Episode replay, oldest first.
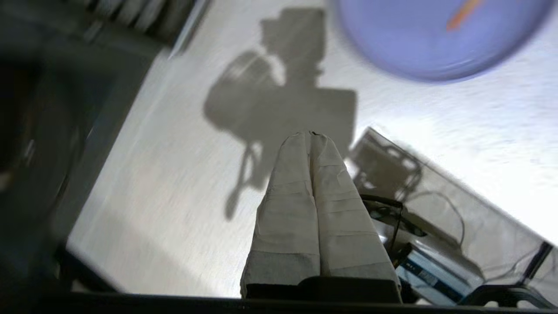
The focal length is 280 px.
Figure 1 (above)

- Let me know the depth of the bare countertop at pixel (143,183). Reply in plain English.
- The bare countertop at pixel (143,183) sits about 0.370 m away.
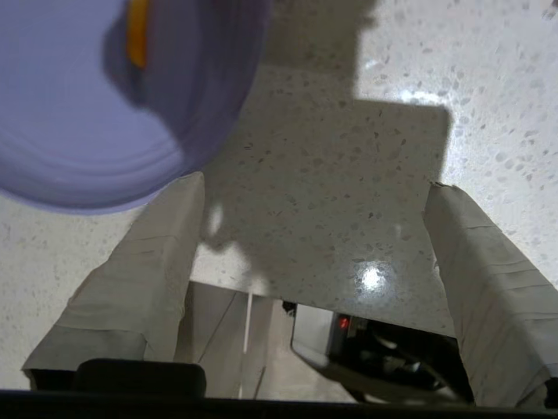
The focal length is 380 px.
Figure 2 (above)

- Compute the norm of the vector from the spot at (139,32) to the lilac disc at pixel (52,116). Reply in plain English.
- roughly 0.066 m
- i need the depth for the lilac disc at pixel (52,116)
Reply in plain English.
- About 0.191 m.
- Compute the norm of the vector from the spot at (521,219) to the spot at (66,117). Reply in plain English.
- The distance is about 0.229 m.
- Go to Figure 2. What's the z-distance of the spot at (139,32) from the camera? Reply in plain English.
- The depth is 0.168 m.
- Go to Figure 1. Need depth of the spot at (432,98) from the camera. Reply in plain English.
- The depth is 0.293 m.
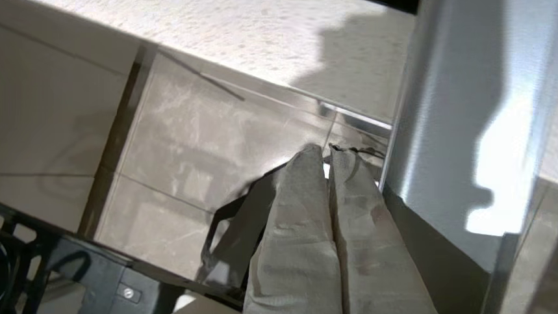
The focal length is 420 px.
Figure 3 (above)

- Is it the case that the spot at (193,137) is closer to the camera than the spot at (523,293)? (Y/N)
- N
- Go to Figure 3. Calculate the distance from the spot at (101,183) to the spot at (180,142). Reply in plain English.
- The distance is about 0.309 m.
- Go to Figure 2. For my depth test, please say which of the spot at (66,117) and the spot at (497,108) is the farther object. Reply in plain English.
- The spot at (66,117).
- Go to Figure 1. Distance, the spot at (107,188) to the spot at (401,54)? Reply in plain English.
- Estimated: 0.398 m.
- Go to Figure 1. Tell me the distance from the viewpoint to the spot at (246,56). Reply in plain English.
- The camera is 0.314 m from the spot at (246,56).
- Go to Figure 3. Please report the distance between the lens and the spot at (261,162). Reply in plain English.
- 1.295 m, roughly.
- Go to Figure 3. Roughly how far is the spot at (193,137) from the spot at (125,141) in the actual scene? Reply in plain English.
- It's about 0.248 m.
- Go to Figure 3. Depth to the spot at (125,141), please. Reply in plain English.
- 1.413 m, roughly.
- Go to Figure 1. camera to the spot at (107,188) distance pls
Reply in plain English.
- That's 0.382 m.
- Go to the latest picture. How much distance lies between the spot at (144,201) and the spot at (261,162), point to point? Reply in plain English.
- The distance is about 0.426 m.
